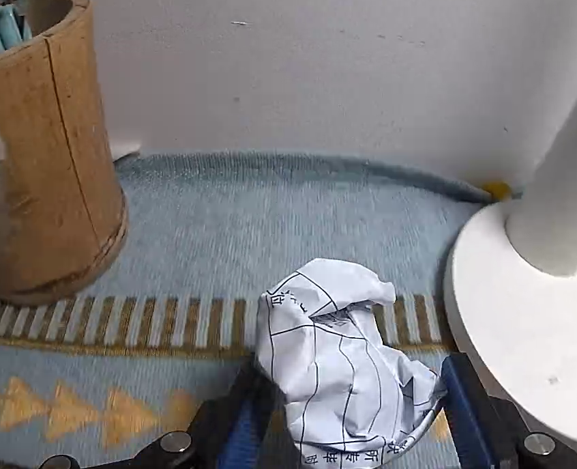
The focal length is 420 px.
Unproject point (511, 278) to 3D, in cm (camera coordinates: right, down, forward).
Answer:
(10.9, 2.1, 18.5)

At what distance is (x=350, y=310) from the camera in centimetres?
10.6

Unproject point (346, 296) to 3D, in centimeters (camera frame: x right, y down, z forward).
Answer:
(1.5, 1.6, 10.5)

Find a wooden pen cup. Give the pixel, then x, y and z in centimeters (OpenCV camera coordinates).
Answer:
(18, 167), at (-10.3, -2.6, 13.2)

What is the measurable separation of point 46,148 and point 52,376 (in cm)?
9.6

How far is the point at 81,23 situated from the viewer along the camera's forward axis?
13.1 centimetres

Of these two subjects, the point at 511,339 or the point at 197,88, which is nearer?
the point at 511,339

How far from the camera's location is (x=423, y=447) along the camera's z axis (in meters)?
0.146

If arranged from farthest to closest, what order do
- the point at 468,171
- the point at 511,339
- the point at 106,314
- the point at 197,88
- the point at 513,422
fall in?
the point at 468,171 > the point at 197,88 > the point at 106,314 > the point at 511,339 > the point at 513,422

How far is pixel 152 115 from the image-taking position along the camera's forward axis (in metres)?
0.220

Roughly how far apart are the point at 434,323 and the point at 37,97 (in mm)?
192

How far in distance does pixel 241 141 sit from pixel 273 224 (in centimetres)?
5.2

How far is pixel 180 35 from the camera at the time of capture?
187 mm

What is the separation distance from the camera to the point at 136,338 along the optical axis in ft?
0.575

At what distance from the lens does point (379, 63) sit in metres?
0.197

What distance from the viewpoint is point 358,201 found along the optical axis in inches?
9.38

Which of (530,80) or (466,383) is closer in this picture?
(466,383)

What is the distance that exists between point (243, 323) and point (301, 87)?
4.79 inches
